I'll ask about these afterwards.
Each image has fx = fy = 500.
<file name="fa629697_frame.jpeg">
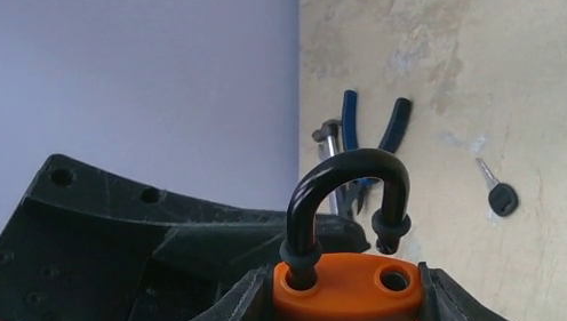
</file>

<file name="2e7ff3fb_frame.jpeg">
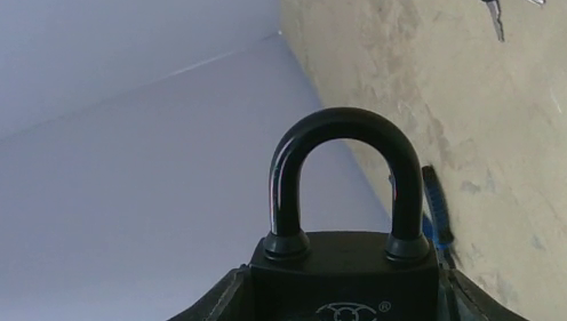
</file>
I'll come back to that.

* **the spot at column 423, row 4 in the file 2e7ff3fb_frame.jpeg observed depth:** 436 millimetres
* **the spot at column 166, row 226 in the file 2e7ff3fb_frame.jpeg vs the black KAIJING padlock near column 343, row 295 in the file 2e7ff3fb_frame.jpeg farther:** The spot at column 166, row 226 in the file 2e7ff3fb_frame.jpeg
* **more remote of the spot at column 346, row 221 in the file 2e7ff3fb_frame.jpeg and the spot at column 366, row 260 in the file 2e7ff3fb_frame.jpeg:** The spot at column 346, row 221 in the file 2e7ff3fb_frame.jpeg
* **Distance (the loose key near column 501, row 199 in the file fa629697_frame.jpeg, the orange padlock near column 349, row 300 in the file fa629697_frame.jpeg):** 341 millimetres
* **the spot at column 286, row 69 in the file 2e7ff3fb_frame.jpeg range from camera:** 915 millimetres
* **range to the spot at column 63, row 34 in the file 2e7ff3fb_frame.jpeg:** 732 millimetres
